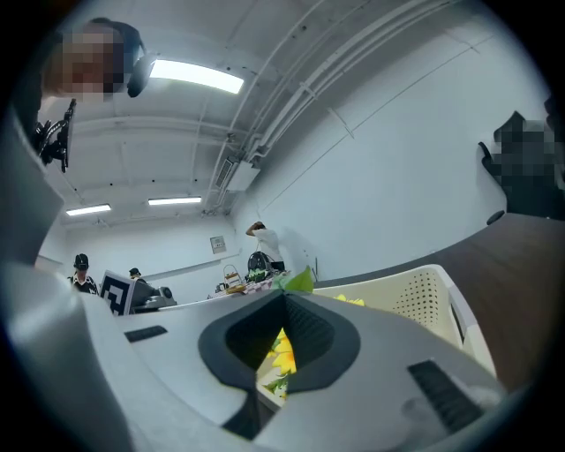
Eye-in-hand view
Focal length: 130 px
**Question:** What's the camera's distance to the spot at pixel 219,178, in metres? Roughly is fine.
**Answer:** around 2.66 metres

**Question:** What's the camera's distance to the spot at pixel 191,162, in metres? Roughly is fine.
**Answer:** around 2.44 metres

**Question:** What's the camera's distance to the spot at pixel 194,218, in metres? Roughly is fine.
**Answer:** around 3.89 metres

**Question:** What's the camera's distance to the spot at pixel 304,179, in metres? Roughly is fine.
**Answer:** around 2.14 metres

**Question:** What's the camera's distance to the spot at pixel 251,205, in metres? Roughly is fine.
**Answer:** around 3.47 metres

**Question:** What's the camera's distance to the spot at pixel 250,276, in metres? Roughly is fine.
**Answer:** around 1.88 metres

